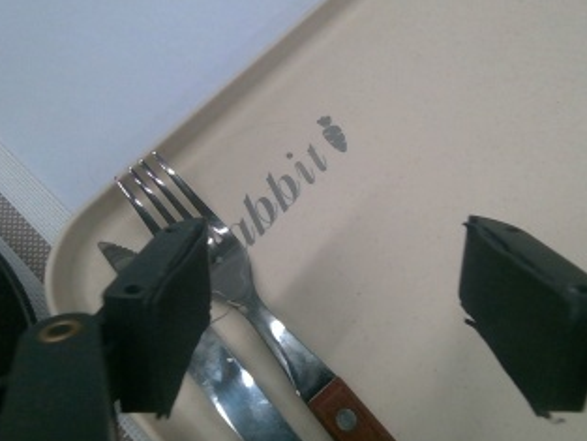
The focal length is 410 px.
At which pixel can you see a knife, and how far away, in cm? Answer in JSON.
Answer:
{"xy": [229, 395], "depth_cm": 13.5}

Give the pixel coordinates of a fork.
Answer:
[216,250]

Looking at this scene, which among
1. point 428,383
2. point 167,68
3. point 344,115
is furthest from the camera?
point 167,68

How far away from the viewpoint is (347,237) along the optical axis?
0.158 meters

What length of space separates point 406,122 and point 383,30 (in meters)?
0.056

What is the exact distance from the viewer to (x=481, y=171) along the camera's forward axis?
0.543 feet

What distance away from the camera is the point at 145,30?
21.6cm

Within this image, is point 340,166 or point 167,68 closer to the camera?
point 340,166

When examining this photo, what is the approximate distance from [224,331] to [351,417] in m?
0.052

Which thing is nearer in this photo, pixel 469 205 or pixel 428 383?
pixel 428 383

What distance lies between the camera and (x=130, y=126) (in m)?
0.189

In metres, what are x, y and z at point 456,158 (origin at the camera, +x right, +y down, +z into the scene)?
(0.068, -0.026, 0.169)

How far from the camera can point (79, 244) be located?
156 millimetres

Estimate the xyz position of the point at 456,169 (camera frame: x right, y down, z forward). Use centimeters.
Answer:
(6.7, -2.1, 16.6)

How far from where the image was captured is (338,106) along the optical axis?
0.183 m

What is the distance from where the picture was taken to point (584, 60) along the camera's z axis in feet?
0.607

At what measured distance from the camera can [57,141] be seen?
0.619 ft

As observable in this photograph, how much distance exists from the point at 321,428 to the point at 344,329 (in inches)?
1.29

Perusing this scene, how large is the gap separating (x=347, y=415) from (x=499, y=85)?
15.4 cm
